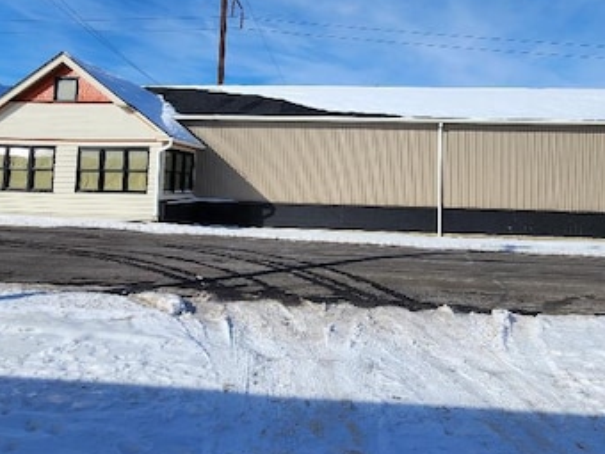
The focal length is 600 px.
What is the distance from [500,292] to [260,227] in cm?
1399

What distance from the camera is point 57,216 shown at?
2295 centimetres

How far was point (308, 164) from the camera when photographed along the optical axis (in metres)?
23.2

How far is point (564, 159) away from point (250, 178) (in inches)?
473

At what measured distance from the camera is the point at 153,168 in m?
22.1

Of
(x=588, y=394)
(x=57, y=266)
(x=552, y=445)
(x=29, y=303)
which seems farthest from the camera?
(x=57, y=266)

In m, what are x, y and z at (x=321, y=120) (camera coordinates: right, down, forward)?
(0.74, -4.23, 23.11)

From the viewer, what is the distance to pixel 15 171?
23438mm

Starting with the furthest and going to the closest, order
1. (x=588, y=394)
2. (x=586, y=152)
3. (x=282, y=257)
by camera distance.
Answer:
1. (x=586, y=152)
2. (x=282, y=257)
3. (x=588, y=394)

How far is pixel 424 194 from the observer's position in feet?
73.7

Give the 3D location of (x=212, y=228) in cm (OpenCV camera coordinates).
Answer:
(-306, -2, 2097)

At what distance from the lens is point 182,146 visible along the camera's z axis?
22744mm

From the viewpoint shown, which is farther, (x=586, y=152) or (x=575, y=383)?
(x=586, y=152)

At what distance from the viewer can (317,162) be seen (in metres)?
23.2

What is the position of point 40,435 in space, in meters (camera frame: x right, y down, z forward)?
(-1.76, 1.37, 4.36)

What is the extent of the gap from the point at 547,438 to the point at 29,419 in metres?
3.74

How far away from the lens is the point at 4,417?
4.64 meters

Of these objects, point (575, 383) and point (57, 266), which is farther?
point (57, 266)

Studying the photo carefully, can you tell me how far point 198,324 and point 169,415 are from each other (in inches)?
108

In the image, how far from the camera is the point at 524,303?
31.0 feet

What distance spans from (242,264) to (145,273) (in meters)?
2.22

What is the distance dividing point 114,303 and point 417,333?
410 cm

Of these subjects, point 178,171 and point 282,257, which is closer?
point 282,257
